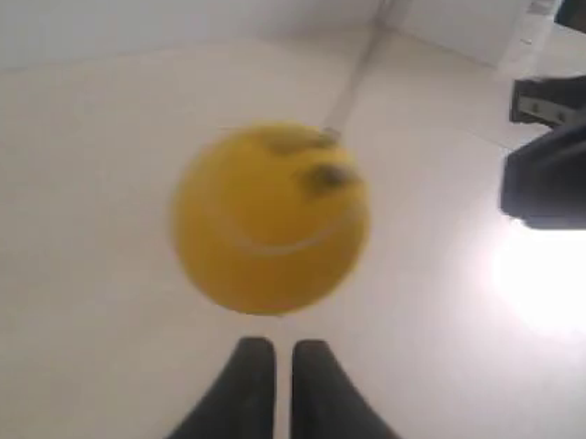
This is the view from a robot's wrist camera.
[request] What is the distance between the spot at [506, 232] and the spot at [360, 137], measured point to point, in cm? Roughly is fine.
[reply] around 18cm
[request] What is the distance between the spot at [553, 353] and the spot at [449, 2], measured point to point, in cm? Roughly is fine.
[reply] around 85cm
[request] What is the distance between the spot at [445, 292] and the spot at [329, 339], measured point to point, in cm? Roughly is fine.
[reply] around 11cm
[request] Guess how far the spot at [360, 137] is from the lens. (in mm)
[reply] around 686mm
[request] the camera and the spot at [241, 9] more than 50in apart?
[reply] nope
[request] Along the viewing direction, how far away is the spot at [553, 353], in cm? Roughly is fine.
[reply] around 44cm
